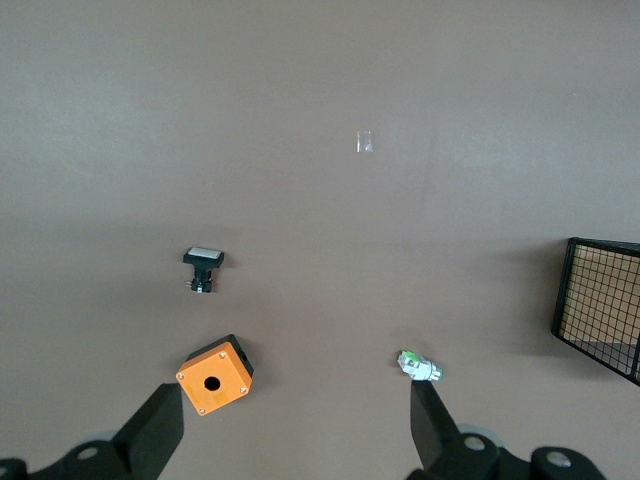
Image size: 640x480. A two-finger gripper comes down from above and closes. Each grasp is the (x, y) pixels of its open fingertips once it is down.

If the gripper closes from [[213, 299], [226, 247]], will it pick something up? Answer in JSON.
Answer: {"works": false, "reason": "slips"}

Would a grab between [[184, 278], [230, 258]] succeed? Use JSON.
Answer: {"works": true}

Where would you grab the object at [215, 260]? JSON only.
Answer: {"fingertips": [[178, 265], [232, 268]]}

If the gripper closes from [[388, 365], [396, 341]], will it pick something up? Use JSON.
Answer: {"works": false, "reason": "slips"}

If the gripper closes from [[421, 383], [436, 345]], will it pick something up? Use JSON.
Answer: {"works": true}

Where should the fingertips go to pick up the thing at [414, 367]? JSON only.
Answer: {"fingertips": [[395, 371], [437, 351]]}

